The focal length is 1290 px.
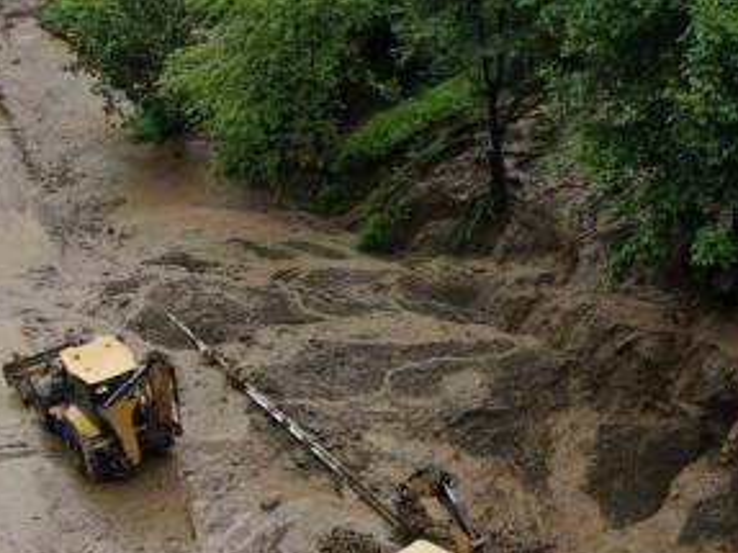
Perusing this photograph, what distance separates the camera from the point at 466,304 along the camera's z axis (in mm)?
27151

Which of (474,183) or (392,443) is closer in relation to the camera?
(392,443)

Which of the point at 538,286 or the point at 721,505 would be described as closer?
the point at 721,505

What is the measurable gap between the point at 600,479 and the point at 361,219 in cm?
1142

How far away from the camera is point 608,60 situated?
72.4ft

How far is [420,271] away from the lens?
94.3 ft

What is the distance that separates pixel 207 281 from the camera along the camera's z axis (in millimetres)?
29760

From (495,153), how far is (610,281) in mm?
4912

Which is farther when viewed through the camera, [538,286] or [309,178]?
[309,178]

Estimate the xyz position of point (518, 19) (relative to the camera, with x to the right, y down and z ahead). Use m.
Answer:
(3.16, -5.38, 27.52)

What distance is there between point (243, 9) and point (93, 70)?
271 inches

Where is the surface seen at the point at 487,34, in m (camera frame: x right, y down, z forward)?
(2.52, -5.08, 27.63)

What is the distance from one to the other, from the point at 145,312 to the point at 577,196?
391 inches

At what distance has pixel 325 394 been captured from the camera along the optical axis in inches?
1003

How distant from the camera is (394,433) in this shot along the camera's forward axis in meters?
24.2

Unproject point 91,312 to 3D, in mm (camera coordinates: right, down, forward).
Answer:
(-6294, 849, 29584)

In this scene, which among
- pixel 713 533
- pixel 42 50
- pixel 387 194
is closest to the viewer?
pixel 713 533

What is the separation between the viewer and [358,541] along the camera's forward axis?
2186cm

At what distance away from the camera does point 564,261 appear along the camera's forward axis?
88.0 ft

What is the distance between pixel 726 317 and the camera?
2356cm

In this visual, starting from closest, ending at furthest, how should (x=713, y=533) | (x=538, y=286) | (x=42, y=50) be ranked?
(x=713, y=533) → (x=538, y=286) → (x=42, y=50)

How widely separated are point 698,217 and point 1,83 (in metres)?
26.0

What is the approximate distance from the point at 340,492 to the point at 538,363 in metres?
4.63
